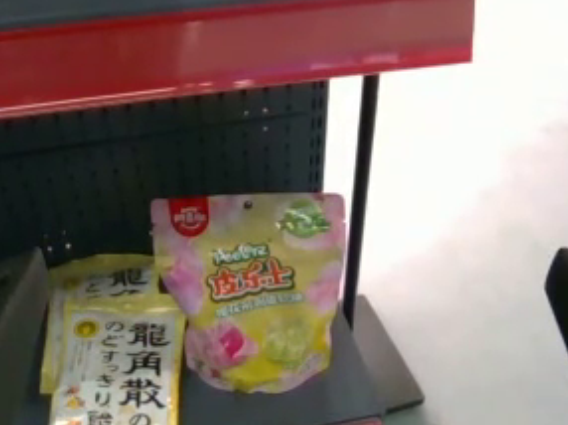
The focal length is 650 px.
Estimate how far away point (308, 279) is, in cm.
59.6
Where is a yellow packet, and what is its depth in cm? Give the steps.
Location: (116, 396)
Endpoints: (62, 372), (179, 378)
Apparent span = √((179 − 62)² + (378 − 372)²) = 117 px
True span ≈ 11.8 cm
Depth = focal length × true span / apparent span = 650 × 11.8 / 117 = 65.6 cm
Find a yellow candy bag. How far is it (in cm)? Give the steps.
Location: (249, 247)
Endpoints: (174, 296), (339, 291)
Apparent span = √((339 − 174)² + (296 − 291)²) = 165 px
True span ≈ 15.4 cm
Depth = focal length × true span / apparent span = 650 × 15.4 / 165 = 60.7 cm
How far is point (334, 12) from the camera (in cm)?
32.8
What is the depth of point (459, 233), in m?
1.575
